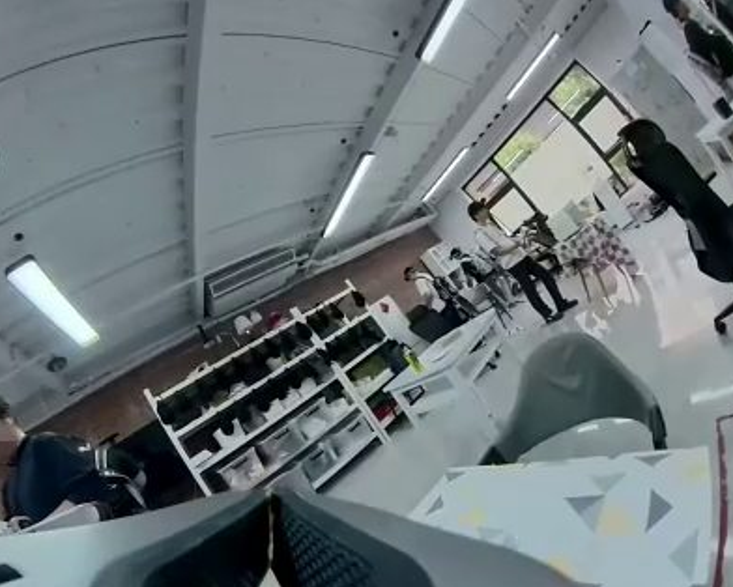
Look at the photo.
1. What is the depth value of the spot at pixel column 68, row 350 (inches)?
74.5 inches
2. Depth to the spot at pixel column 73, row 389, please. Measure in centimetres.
203.5 centimetres
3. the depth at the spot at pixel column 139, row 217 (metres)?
1.735 metres
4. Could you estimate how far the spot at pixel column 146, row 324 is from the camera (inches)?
110.6 inches
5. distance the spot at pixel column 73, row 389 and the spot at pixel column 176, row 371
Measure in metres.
1.371 metres
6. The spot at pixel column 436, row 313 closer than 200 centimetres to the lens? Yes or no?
no
